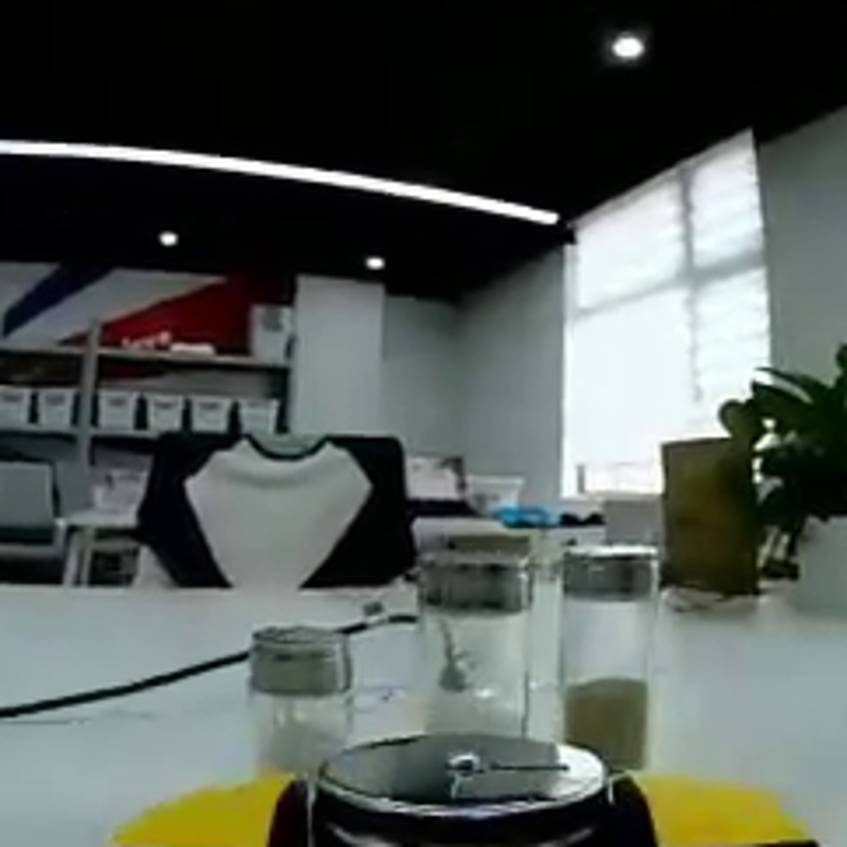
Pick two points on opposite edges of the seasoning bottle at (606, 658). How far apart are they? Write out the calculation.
Real size ≈ 4.8 cm
Edges: (561, 658), (649, 658)
Size in the image = 649 - 561 = 88 px
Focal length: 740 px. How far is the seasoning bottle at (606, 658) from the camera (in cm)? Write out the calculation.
Depth = focal length * real size / size in the image = 740 * 4.8 / 88 = 40.4 cm
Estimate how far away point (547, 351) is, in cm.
479.8
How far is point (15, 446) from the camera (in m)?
4.37
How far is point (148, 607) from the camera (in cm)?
85.2
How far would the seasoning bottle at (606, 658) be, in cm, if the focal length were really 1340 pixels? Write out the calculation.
Depth = focal length * real size / size in the image = 1340 * 4.8 / 88 = 73.1 cm
